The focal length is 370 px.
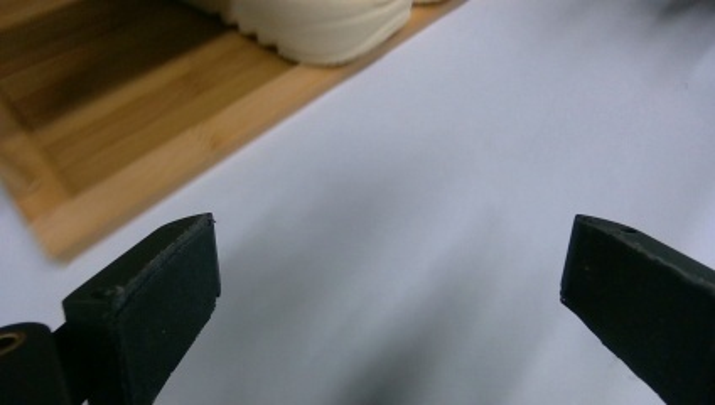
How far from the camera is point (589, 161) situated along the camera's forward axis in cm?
19.2

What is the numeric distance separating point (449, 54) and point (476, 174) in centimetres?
9.1

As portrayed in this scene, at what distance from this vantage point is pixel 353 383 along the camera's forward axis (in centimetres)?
13.4

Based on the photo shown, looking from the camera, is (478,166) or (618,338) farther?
(478,166)

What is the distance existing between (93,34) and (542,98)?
270 millimetres

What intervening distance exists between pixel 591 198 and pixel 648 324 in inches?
5.11

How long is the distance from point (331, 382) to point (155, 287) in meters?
0.090

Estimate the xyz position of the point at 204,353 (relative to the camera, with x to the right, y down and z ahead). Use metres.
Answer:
(-0.057, 0.057, 0.137)

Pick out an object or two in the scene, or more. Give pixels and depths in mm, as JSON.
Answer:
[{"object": "cream shoe", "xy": [326, 29], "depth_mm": 189}]

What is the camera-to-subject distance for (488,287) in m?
0.155

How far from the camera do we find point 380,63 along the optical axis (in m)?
0.223

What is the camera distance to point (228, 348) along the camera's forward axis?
13.8cm

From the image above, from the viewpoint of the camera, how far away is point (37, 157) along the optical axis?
0.168 meters

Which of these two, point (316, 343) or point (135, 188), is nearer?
point (316, 343)

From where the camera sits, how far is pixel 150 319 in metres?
0.063

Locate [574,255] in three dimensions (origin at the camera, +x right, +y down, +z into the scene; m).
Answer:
(0.051, 0.013, 0.085)

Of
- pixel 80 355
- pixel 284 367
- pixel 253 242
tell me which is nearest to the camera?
pixel 80 355

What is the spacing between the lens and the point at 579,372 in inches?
5.49
